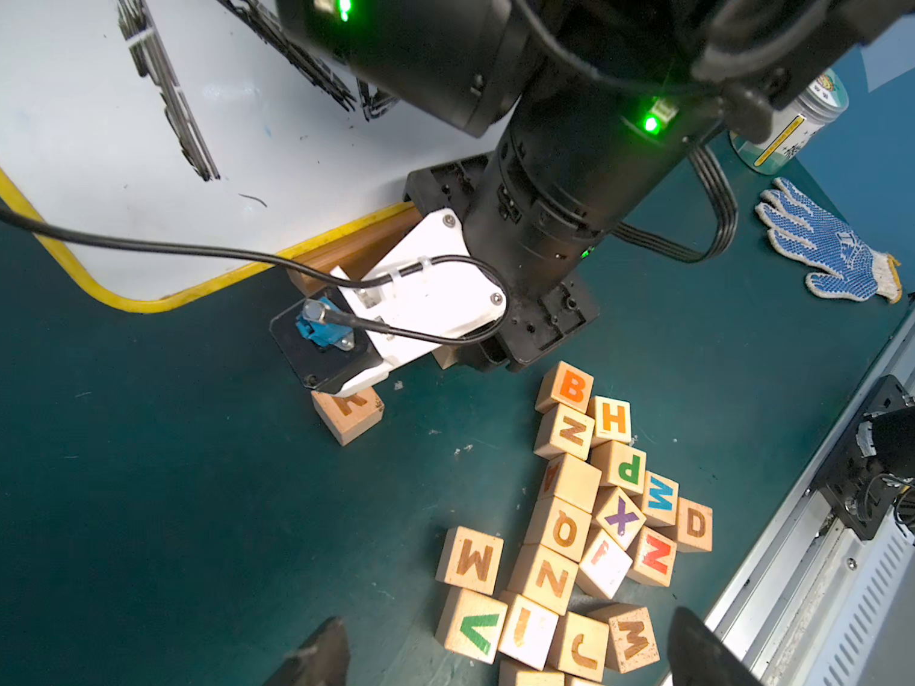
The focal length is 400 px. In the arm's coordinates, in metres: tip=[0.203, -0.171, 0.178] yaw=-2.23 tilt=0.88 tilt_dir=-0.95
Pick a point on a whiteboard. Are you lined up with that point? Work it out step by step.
Whiteboard: pixel (40, 83)
Spot straight below the gripper: (414, 571)
Gap right in the image ≈ -0.151 m
Gap up in the image ≈ 0.150 m
Image right, in the arm's axes = (cos(yaw), sin(yaw)) = (cos(-2.23), sin(-2.23)) = (-0.612, -0.790)
Image up, in the arm's axes = (-sin(yaw), cos(yaw)) = (0.790, -0.612)
Move = gap right * image right + gap up * image up = -0.151 * (-0.612, -0.790) + 0.150 * (0.790, -0.612) = (0.211, 0.027) m
Goal = tip + move = (0.203, -0.171) + (0.211, 0.027) = (0.414, -0.144) m
Distance to move = sqrt(0.211^2 + 0.027^2) = 0.213 m
Lined up (within 0.02 m)? 0.213 >= 0.02, so no
